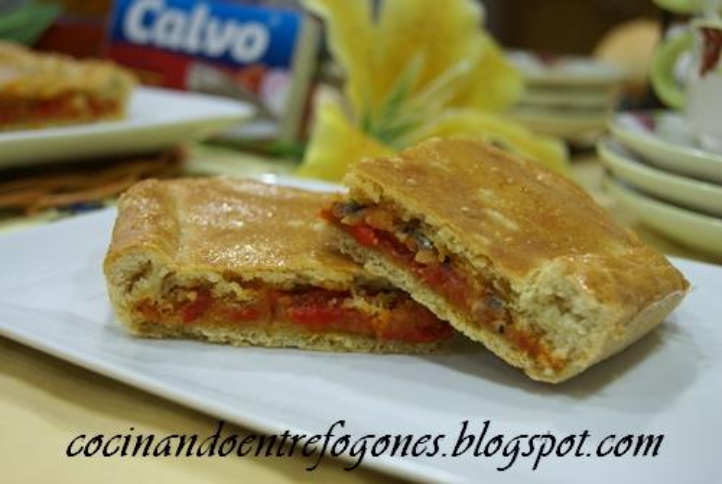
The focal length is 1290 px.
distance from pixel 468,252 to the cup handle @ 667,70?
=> approximately 27.4 cm
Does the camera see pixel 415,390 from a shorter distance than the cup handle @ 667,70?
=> yes
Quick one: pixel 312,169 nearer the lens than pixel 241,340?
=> no
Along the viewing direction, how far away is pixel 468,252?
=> approximately 55.3 cm
